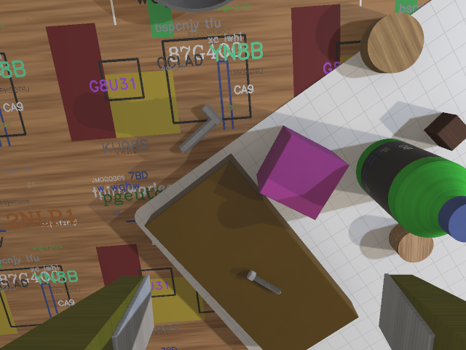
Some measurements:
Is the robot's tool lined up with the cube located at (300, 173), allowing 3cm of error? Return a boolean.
False
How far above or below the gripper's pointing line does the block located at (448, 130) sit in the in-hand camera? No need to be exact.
Up 2cm
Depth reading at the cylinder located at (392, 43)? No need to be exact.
Approximately 31cm
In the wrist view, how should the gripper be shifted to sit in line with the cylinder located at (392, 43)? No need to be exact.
Right 13cm and up 10cm
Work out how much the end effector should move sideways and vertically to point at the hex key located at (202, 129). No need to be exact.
Left 5cm and up 2cm
